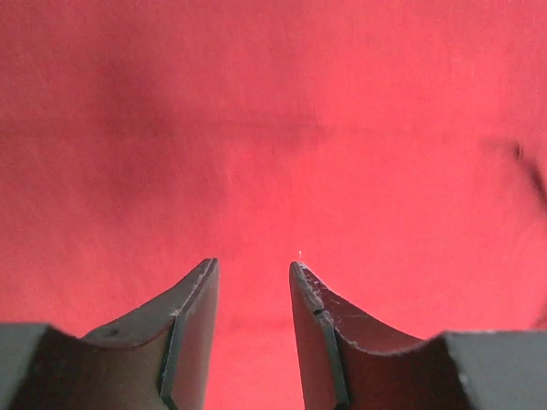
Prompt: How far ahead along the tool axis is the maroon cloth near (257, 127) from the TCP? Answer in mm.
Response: 79 millimeters

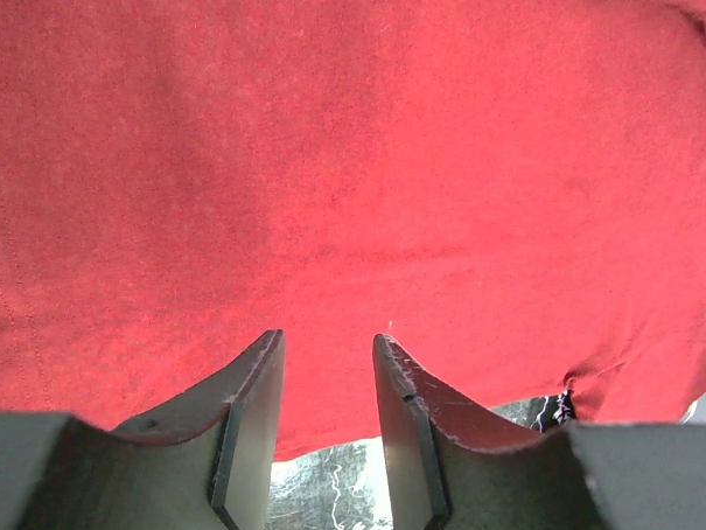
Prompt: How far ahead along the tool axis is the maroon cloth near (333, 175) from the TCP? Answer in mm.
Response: 99 millimeters

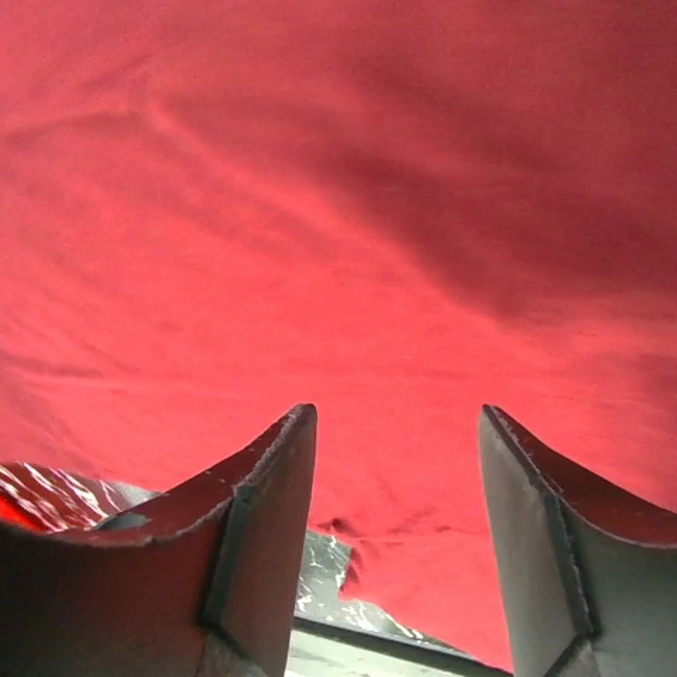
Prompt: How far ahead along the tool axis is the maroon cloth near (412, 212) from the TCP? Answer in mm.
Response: 64 millimeters

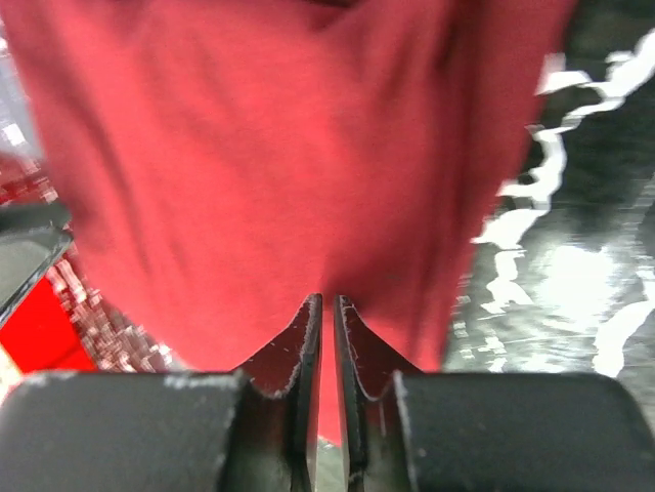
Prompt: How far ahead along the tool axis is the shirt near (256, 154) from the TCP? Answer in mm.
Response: 52 millimeters

